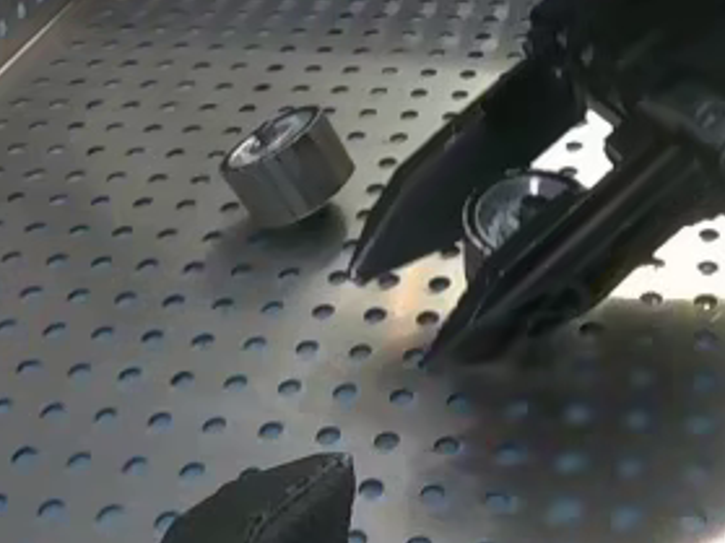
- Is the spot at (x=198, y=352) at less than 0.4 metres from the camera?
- Yes.
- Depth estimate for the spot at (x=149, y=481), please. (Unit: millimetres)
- Roughly 253 millimetres.
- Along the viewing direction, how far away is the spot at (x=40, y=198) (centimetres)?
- Roughly 35.8 centimetres.
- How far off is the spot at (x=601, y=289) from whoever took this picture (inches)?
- Roughly 9.6 inches.
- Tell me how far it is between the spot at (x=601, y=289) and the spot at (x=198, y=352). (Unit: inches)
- Roughly 4.4 inches.
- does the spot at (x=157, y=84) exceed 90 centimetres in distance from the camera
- No.
